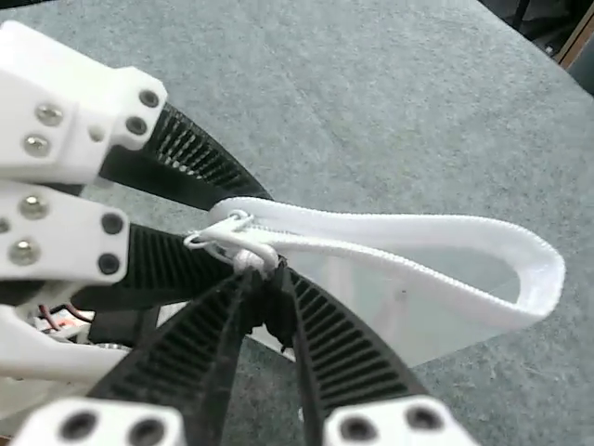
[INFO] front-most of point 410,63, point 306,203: Point 306,203.
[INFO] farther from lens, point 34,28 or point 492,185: Point 34,28.
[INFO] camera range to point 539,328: 330 millimetres.
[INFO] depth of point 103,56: 472 millimetres.
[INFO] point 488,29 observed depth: 501 millimetres.
